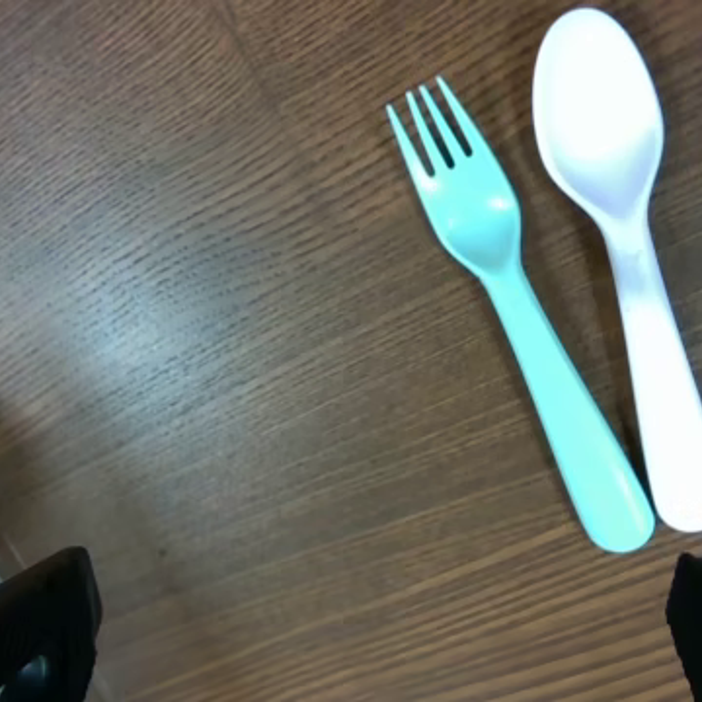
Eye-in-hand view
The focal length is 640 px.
1. Shift the hand to face the fork at (465, 192): how much over and up or down, in mm? Tell me briefly.
Move 18 millimeters right and 36 millimeters up to align with the fork at (465, 192).
2. What distance is the white spoon at (593, 96) from the robot's fingertips, in mm? Tell me briefly.
roughly 137 millimeters
3. How far must you still advance to be level with the fork at (465, 192), in mm? Tell me briefly.
The fork at (465, 192) is 114 millimeters ahead.
